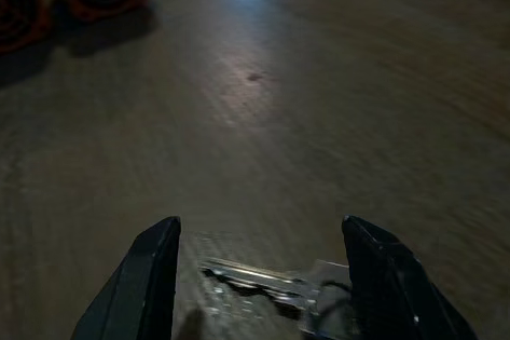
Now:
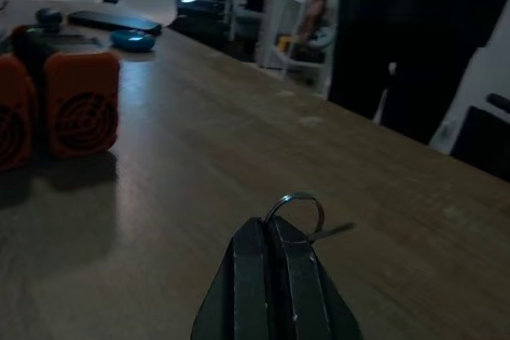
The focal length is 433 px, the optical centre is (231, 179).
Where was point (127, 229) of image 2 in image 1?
[145, 86]
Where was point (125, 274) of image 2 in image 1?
[129, 137]
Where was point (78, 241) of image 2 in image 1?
[85, 106]
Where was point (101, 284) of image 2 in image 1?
[99, 151]
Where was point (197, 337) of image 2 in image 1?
on the gripper
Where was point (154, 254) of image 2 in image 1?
[170, 110]
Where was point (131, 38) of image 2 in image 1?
out of view
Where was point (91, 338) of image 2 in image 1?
[71, 213]
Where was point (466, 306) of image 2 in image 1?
out of view
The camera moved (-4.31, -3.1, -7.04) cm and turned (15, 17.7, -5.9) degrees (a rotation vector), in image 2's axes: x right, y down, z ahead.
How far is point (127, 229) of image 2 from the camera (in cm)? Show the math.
Match in image 1: (145, 86)
Lens distortion: small
Without the rotation = (145, 86) rotated by (-15, -17.7, 5.9) degrees = (1, 181)
Parallax in x = 1 - 127 = -126 px
Pixels from centre = 1 - 231 = -230 px
Depth = (focal length * move right - pixels from centre * move ahead) / parallax = (433 * (-4.31) - (-230) * (-7.04)) / (-126) = (-1866.23 - 1619.2) / (-126) = -3485.43 / (-126) = 27.7 cm
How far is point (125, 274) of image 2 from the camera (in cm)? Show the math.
Match in image 1: (129, 137)
Lens distortion: small
Without the rotation = (129, 137) rotated by (-15, -17.7, 5.9) degrees = (-31, 234)
Parallax in x = -31 - 125 = -156 px
Pixels from centre = -31 - 231 = -262 px
Depth = (focal length * move right - pixels from centre * move ahead) / parallax = (433 * (-4.31) - (-262) * (-7.04)) / (-156) = (-1866.23 - 1844.48) / (-156) = -3710.71 / (-156) = 23.8 cm
